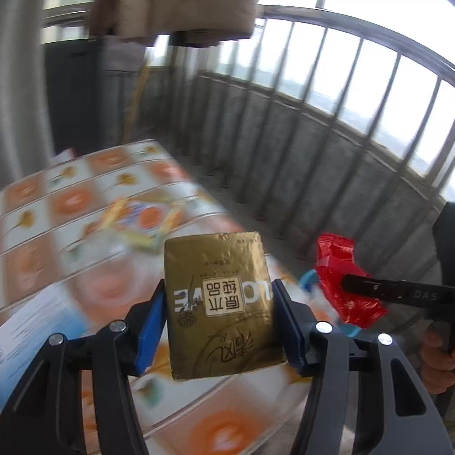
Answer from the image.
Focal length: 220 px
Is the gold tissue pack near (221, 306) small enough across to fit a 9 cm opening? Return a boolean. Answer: true
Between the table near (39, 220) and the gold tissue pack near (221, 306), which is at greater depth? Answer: table
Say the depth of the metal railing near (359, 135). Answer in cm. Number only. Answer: 59.7
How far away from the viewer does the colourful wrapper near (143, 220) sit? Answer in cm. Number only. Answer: 30.3
